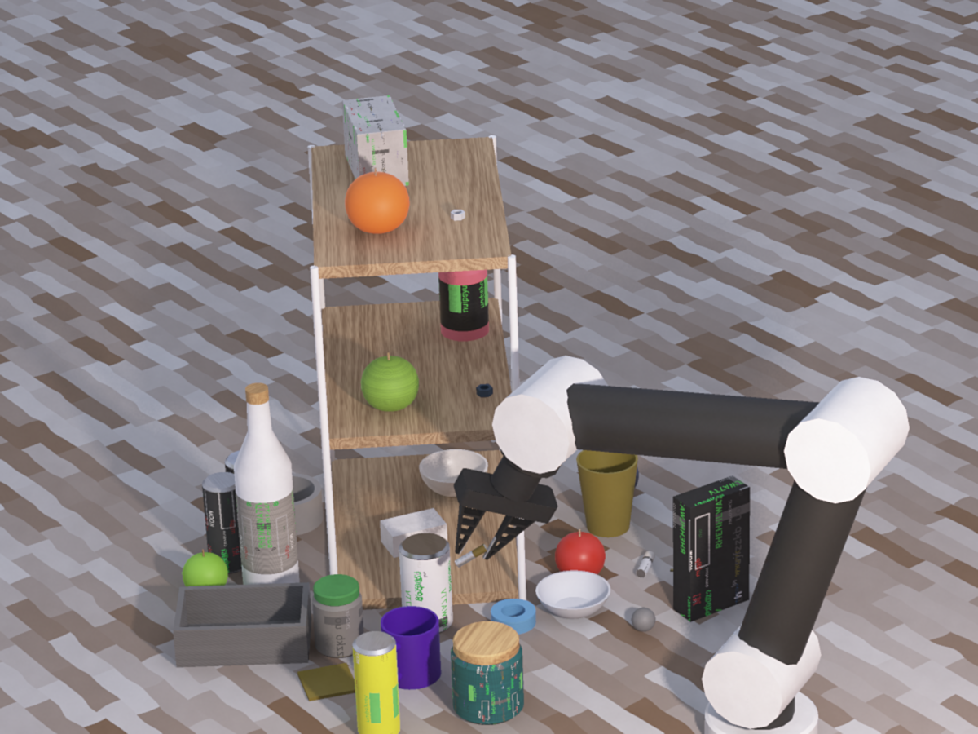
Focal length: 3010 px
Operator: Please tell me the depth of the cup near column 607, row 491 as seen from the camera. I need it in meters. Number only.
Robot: 4.12
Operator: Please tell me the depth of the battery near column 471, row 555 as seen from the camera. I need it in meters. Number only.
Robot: 3.83
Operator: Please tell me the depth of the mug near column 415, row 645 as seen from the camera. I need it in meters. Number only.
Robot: 3.81
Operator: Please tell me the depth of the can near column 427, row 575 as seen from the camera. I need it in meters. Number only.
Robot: 3.90
